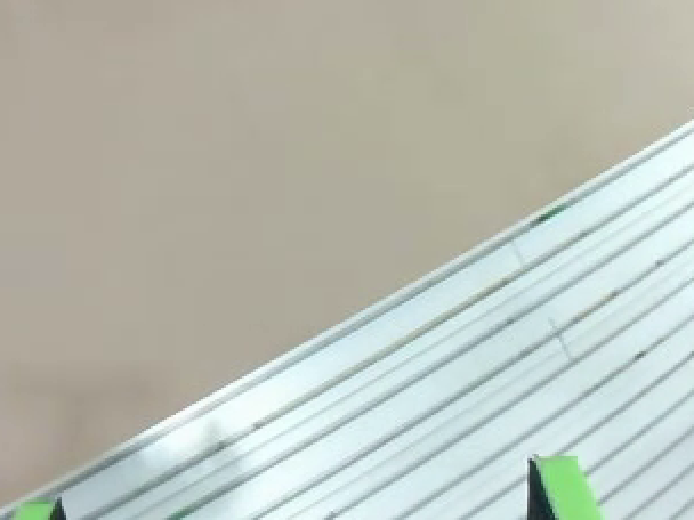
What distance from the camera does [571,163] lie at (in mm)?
556

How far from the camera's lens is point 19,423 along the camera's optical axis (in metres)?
0.438

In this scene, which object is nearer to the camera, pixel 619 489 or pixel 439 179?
pixel 439 179

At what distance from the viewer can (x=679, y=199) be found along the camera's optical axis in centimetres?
74.3

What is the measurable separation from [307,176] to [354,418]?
0.726 ft

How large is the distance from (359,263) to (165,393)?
5.52 inches

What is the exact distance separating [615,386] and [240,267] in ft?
1.265

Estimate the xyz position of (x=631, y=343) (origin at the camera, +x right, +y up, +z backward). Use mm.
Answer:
(255, -74, -712)

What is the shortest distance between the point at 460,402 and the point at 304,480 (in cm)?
14.1

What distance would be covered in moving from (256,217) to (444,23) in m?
0.187

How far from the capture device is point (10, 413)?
17.21 inches

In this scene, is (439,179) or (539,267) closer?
(439,179)

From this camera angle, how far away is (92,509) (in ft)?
1.885

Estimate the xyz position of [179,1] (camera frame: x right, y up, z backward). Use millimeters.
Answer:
(-103, 162, -493)

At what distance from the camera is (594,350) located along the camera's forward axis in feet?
2.298

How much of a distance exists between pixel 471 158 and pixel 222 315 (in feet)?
0.627

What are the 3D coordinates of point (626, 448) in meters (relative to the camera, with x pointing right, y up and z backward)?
(0.251, -0.167, -0.700)

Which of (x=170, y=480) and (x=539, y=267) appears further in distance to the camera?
(x=539, y=267)

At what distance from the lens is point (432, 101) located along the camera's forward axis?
532 millimetres

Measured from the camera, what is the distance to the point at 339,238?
503 millimetres

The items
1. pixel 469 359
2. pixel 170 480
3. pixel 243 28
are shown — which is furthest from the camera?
pixel 469 359

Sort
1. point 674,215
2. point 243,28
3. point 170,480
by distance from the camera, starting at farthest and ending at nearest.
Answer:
1. point 674,215
2. point 170,480
3. point 243,28

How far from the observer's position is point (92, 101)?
471 mm
